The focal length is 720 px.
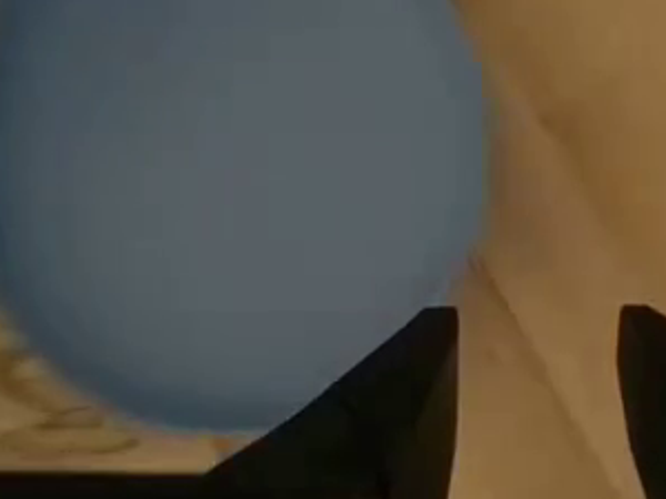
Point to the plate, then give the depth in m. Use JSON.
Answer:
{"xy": [220, 140], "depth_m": 0.294}

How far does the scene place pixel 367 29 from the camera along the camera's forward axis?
0.273 m

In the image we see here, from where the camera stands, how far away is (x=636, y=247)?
254mm

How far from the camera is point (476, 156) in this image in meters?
0.263

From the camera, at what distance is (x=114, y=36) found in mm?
303

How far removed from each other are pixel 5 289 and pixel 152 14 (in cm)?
12.0

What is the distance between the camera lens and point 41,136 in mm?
310

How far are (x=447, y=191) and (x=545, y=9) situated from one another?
0.078 meters

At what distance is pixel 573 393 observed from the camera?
265mm

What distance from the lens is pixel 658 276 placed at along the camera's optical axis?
0.252m

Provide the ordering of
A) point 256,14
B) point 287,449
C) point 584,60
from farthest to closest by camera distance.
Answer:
1. point 256,14
2. point 584,60
3. point 287,449

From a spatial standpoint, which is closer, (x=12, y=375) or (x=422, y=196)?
(x=422, y=196)

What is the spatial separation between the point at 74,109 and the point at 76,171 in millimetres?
25

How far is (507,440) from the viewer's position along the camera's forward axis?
0.902 feet

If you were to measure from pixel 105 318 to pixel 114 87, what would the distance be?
9.2 cm

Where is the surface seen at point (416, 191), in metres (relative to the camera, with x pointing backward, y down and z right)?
(-0.272, -0.022, 0.032)

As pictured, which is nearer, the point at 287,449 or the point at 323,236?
the point at 287,449

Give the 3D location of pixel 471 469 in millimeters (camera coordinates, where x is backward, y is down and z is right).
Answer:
(-280, 86, 55)
